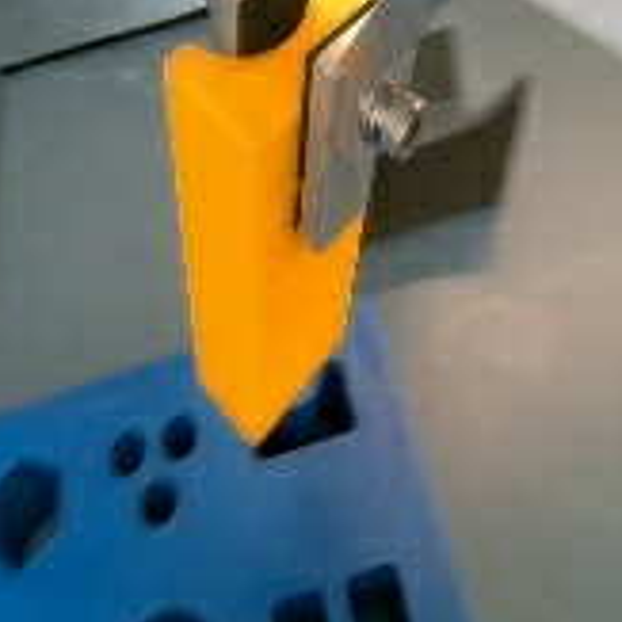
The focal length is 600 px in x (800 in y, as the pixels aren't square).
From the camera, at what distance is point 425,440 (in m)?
0.337

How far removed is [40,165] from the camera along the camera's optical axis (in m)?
0.452

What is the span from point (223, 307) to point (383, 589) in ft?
0.521

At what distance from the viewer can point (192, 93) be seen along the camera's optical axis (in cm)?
12.5

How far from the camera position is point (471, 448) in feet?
1.095

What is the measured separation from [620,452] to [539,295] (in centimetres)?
8.2

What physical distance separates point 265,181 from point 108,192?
1.121ft

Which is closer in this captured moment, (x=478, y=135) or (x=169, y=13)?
(x=478, y=135)

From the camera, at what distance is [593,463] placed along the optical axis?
1.074 ft

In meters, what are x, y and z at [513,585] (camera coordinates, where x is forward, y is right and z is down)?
(0.301, 0.098, 0.100)

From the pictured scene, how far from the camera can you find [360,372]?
0.301 meters

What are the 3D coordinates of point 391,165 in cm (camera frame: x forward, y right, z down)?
(36.1, 4.7, -6.5)

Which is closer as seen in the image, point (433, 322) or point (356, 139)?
point (356, 139)

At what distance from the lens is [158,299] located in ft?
1.273

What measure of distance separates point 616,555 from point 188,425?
21.5 centimetres

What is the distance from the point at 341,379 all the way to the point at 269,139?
195mm

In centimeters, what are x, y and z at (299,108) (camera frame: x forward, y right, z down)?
(12.5, -0.3, -3.2)

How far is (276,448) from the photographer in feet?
1.051

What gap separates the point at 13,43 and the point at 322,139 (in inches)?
19.24

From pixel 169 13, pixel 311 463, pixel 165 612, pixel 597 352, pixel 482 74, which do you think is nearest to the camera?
pixel 165 612

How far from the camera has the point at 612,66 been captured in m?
0.464

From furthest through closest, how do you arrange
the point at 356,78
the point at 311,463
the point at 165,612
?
the point at 311,463, the point at 165,612, the point at 356,78
